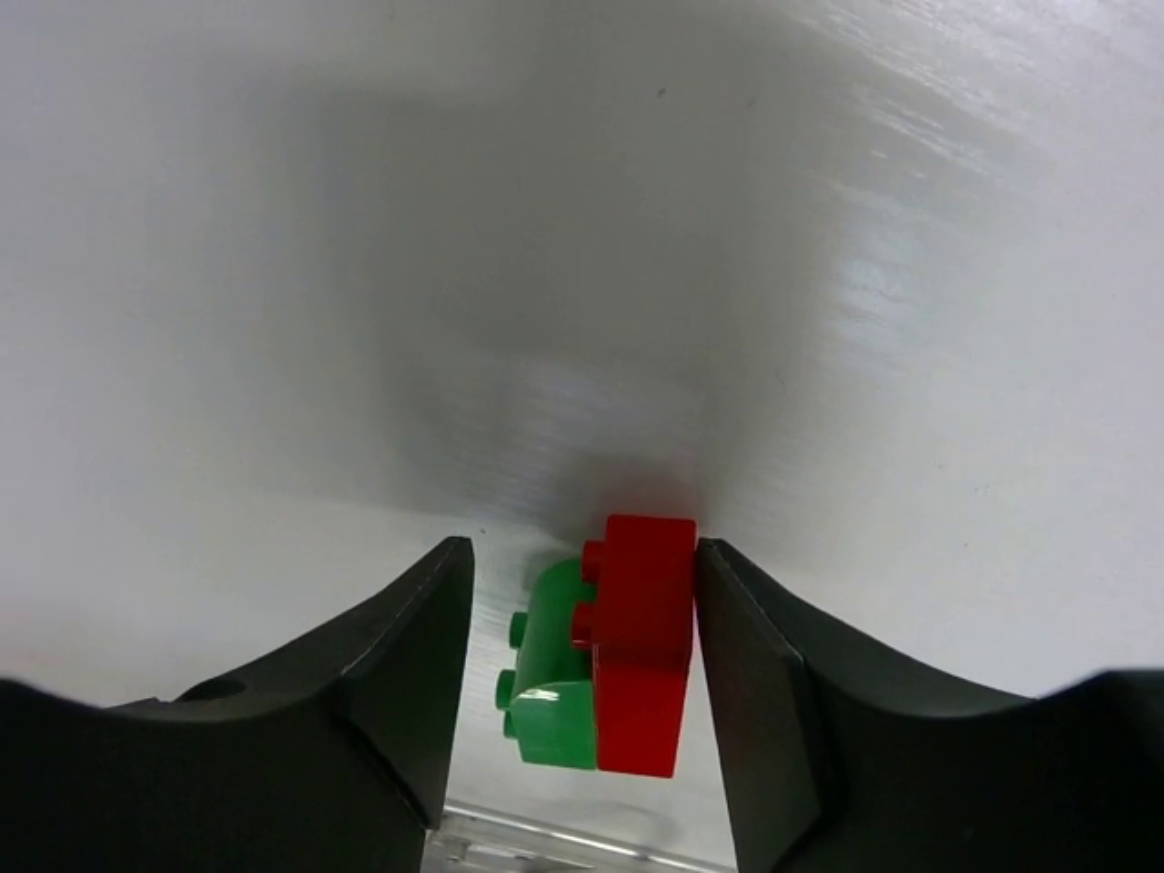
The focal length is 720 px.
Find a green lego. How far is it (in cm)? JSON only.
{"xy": [542, 695], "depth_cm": 15.0}
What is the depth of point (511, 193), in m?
0.104
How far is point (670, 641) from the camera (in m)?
0.135
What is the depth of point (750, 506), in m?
0.147
